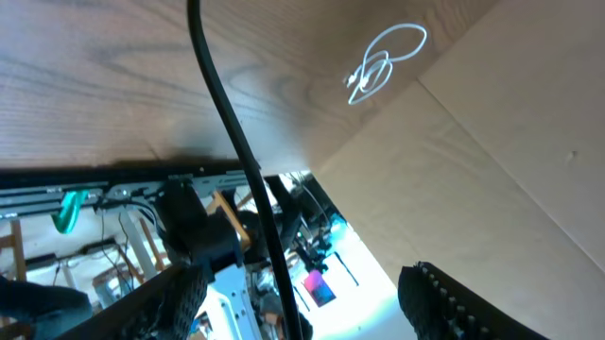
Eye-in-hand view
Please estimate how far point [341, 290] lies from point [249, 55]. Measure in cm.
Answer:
270.2 cm
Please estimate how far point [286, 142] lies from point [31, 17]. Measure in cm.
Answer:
46.1 cm
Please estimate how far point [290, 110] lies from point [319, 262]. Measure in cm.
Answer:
193.5 cm
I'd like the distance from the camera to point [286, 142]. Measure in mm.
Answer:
644 mm
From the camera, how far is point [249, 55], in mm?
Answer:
367 mm
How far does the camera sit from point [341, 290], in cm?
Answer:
274.7 cm
